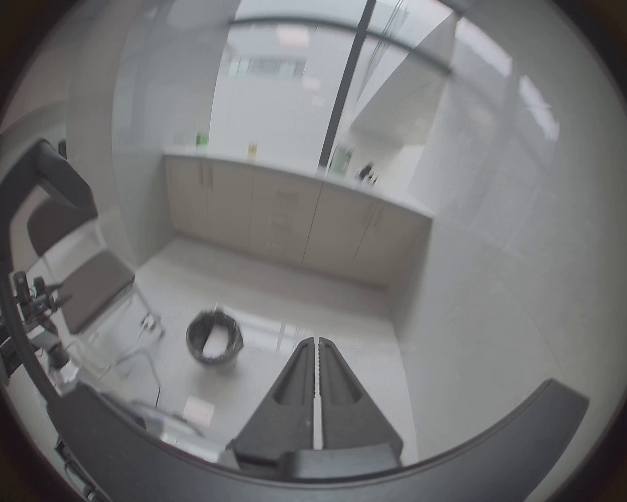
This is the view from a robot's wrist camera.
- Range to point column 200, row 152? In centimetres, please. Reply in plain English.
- In camera coordinates, point column 200, row 152 has a depth of 95 centimetres.
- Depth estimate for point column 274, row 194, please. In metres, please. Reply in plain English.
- The distance from the camera to point column 274, row 194 is 1.06 metres.
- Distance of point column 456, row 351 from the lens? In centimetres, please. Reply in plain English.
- Relative to the camera, point column 456, row 351 sits at a depth of 58 centimetres.
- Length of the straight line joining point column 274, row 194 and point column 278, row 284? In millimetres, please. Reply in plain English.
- The Euclidean distance from point column 274, row 194 to point column 278, row 284 measures 659 millimetres.
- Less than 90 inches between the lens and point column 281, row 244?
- yes
